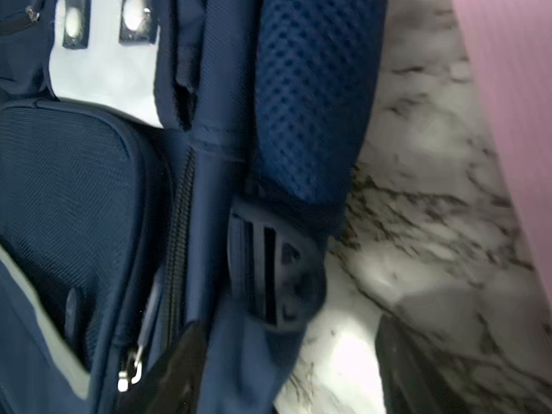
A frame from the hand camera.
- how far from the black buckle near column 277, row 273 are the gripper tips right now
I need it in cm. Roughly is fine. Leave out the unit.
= 3
